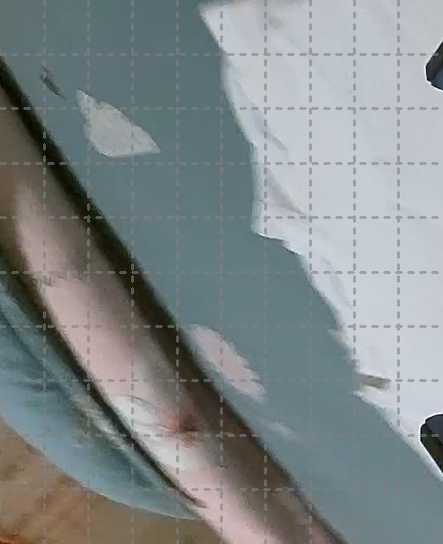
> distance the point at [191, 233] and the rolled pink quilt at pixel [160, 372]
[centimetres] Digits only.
38.1
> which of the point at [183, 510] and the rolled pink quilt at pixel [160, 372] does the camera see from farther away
point at [183, 510]
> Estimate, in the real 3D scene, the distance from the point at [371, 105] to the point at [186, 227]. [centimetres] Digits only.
32.6
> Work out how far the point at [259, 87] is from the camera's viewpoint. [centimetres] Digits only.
29.5
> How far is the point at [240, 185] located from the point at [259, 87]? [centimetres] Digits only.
11.7
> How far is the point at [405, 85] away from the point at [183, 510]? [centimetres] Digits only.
100.7
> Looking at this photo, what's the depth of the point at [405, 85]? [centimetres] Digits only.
21.3
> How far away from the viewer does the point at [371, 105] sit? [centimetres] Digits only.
23.9
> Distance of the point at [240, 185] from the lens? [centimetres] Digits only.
40.7
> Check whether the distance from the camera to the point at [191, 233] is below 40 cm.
No
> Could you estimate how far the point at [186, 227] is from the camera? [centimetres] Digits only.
54.9
